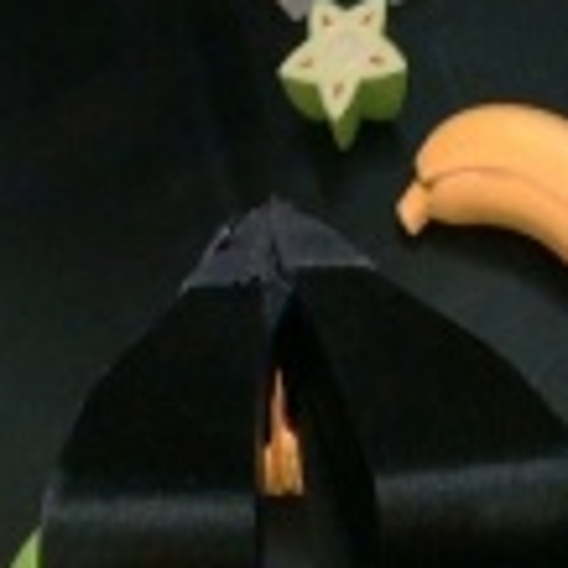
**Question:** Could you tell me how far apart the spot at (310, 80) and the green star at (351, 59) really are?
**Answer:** About 1.7 centimetres, straight-line.

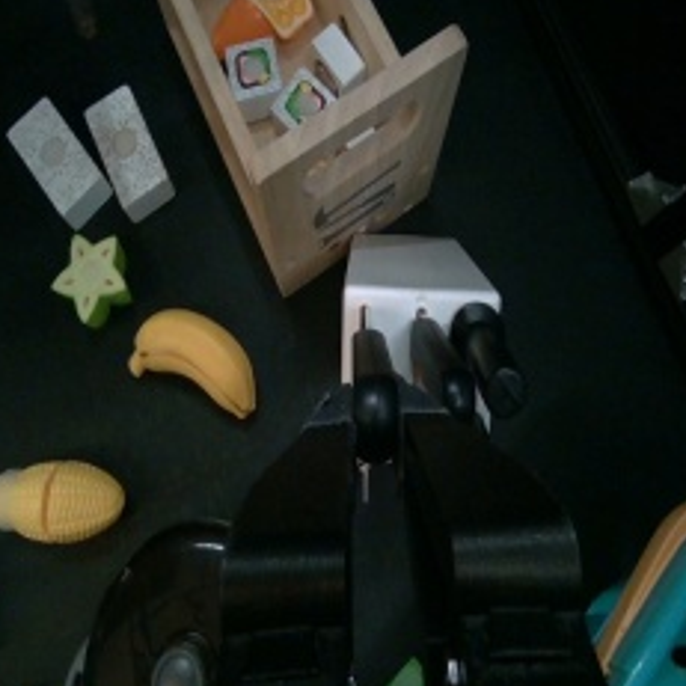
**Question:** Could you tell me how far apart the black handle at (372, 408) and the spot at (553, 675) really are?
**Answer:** About 6.5 centimetres, straight-line.

